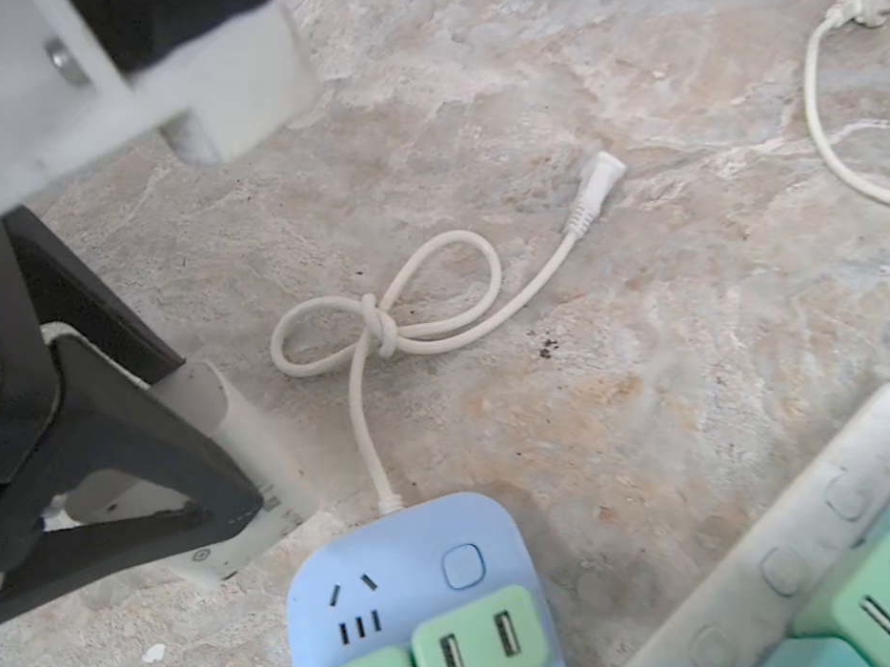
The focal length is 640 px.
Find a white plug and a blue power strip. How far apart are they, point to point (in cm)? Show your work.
White plug: pixel (599, 174), depth ~ 36.1 cm
Blue power strip: pixel (441, 551), depth ~ 25.8 cm
Difference across the image ~ 18.3 cm
Depth difference = 36.1 - 25.8 = 10.3 cm
Total distance = sqrt(difference across the image**2 + depth difference**2) = sqrt(18.3**2 + 10.3**2) = 21.0 cm
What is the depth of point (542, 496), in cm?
30.4
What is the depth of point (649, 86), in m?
0.428
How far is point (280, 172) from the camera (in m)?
0.406
